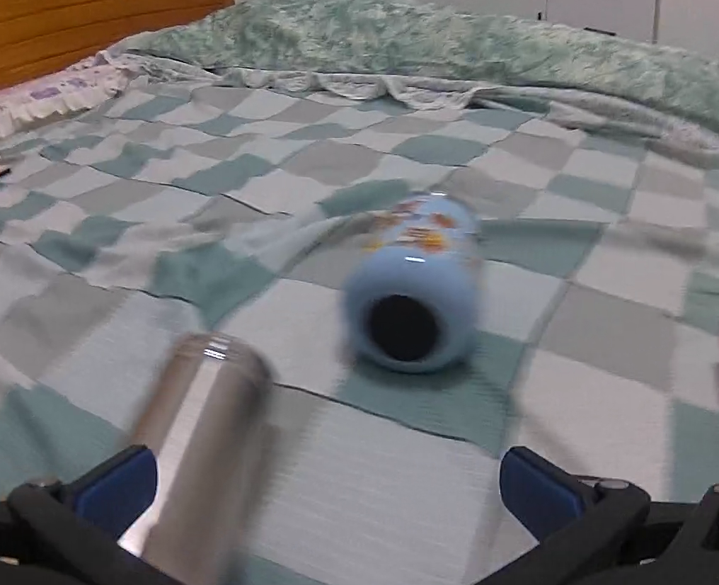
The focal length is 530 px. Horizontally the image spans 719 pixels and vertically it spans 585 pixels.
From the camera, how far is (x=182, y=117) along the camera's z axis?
2.869 ft

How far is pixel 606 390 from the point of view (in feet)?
0.96

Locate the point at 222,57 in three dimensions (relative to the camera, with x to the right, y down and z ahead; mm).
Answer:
(-331, -588, 1185)

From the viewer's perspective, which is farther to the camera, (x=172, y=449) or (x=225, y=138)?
(x=225, y=138)

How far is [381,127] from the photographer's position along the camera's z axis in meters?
0.78

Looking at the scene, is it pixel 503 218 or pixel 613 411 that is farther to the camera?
pixel 503 218

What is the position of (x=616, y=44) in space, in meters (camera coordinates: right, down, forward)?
(0.493, -0.476, 0.838)

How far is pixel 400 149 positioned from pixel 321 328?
1.279 feet

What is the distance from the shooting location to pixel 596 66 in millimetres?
823

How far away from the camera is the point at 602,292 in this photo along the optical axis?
39.2cm

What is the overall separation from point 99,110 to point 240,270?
33.99 inches

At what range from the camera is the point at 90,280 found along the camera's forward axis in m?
0.40

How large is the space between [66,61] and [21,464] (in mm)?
1588

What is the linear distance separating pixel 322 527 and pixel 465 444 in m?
0.09

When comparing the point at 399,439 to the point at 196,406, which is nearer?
the point at 196,406

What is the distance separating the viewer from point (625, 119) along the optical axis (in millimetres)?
776

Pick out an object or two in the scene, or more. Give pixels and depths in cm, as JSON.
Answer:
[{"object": "silver steel cup", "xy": [206, 431], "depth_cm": 21.0}, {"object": "light blue cartoon cup", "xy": [411, 286], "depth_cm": 28.2}]

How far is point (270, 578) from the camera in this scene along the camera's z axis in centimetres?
19.5
